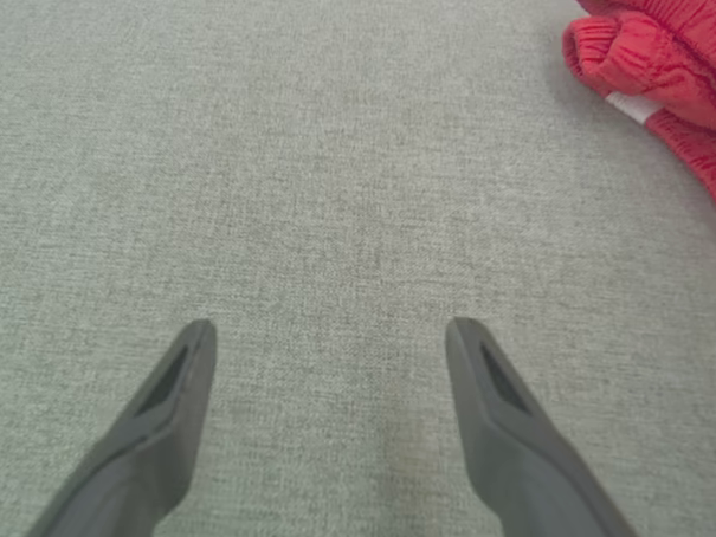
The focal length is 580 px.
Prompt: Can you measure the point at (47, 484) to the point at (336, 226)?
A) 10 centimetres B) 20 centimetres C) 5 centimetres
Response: A

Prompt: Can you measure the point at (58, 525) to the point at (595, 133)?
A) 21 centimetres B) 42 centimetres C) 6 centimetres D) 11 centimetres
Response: A

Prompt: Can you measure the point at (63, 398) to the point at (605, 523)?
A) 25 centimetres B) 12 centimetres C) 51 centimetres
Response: B

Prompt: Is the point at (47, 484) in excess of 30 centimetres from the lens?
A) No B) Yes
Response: A

